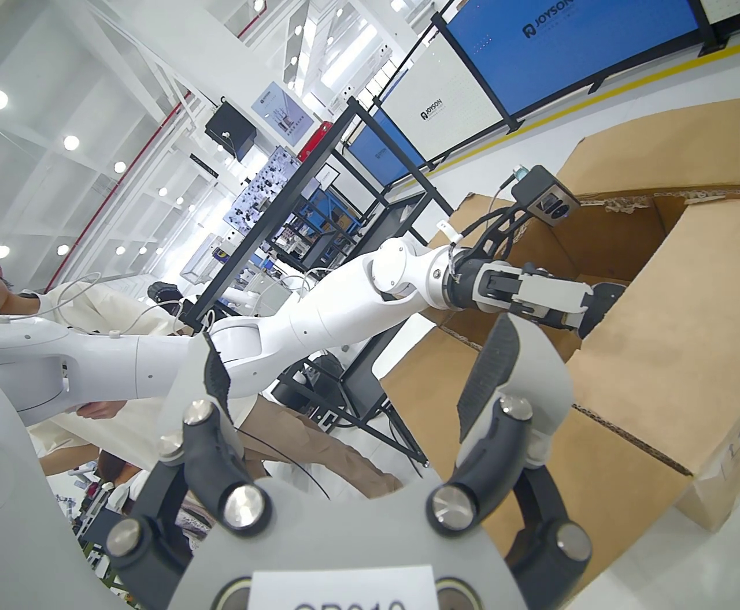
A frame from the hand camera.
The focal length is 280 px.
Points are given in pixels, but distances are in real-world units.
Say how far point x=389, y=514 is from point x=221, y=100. roughly 527.1 cm
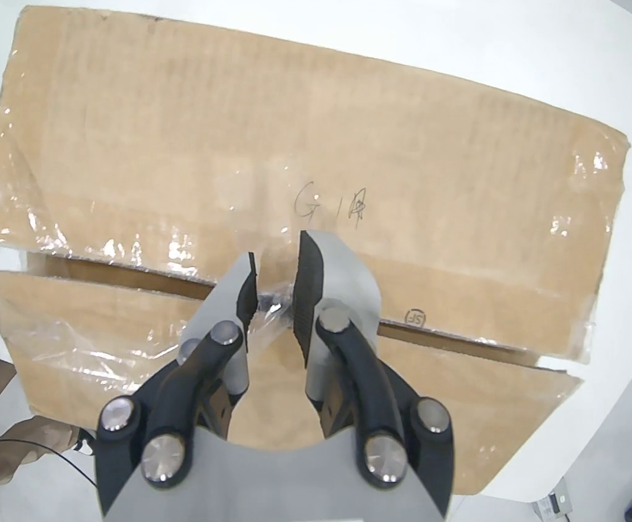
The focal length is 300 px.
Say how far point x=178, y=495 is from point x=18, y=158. roughly 16.7 cm
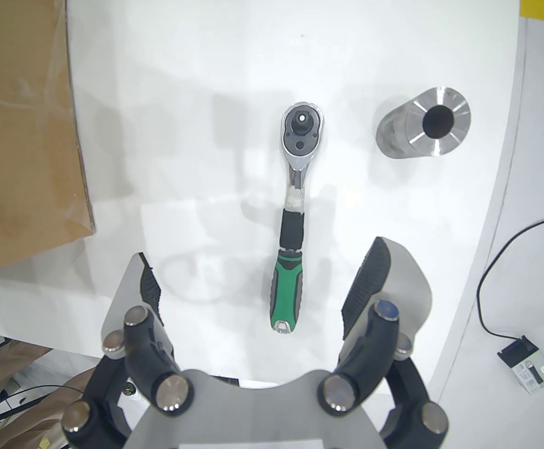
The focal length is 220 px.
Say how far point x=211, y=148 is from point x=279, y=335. roughly 20.3 cm
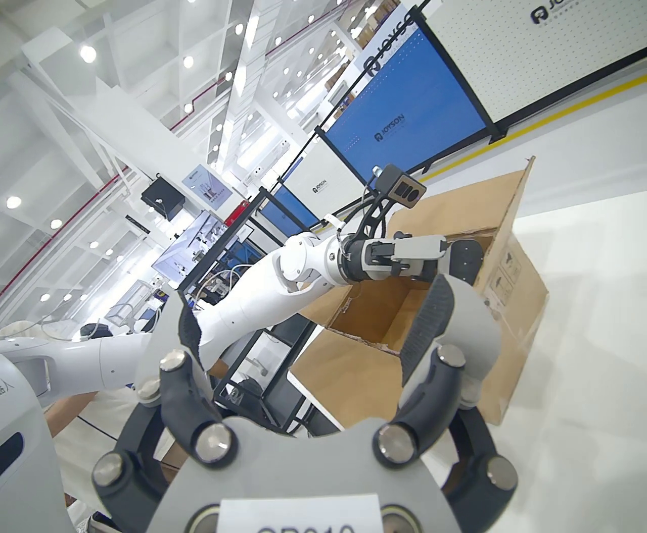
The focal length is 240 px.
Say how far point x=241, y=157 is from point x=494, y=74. roughly 464.1 cm
